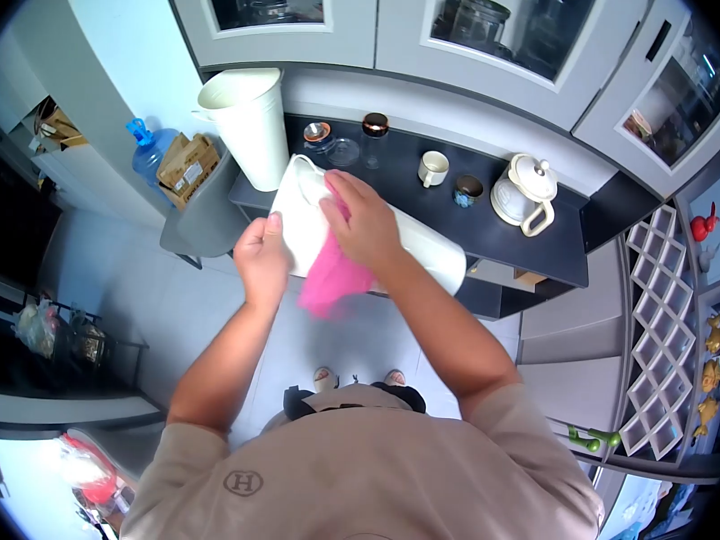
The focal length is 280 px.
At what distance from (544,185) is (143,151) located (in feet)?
4.52

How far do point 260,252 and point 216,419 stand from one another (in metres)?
0.23

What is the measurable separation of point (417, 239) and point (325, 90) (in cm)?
57.4

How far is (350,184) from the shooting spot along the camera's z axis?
361 mm

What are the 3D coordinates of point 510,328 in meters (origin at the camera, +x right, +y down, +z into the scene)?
(0.929, 0.362, 1.507)

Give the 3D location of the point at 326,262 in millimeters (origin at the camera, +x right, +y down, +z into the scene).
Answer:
(-45, -10, 373)

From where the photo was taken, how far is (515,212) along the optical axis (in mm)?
706

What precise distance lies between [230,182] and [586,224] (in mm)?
1240

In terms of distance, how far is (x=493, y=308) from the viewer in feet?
4.72

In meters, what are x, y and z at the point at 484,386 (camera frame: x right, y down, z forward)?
(0.153, 0.144, 0.295)

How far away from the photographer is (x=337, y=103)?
704 mm

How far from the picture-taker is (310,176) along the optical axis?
14.43 inches

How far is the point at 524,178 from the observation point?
599 millimetres

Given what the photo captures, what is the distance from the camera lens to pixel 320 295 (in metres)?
0.40

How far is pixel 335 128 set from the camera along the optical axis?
76.7 centimetres

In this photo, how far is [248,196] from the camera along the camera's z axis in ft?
2.61
